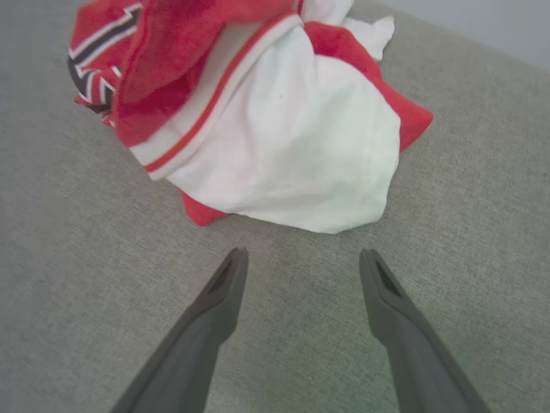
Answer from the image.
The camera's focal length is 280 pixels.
The white sleeve at (299, 149) or the surface at (548, 103): which one is farther away from the camera?
Answer: surface at (548, 103)
Which lies at the greater depth: the surface at (126, 122) or the surface at (323, 369)?
Answer: surface at (323, 369)
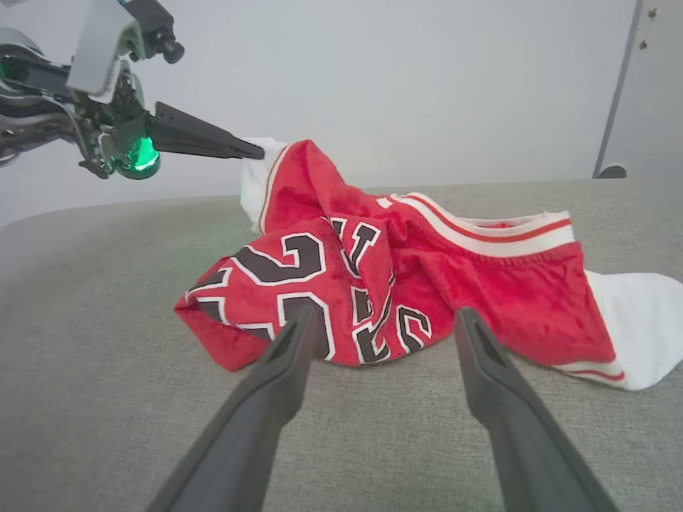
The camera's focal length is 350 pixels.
The pale wall at (424, 85) or the garment at (517, 291): which one is farther away from the camera?
Answer: pale wall
Which lies at the greater depth: the surface at (426, 247) or the surface at (496, 205)?
Answer: surface at (496, 205)
